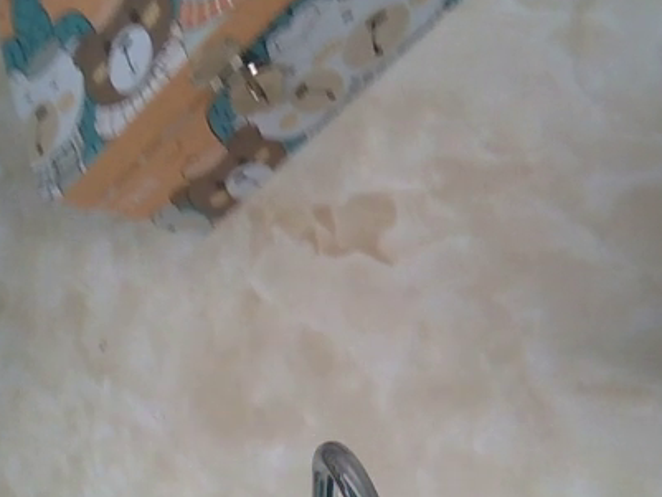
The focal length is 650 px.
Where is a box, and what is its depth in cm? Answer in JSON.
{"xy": [187, 37], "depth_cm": 21.2}
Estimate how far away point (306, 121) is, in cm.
26.4
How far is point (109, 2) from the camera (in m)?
0.241
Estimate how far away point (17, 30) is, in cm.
27.7
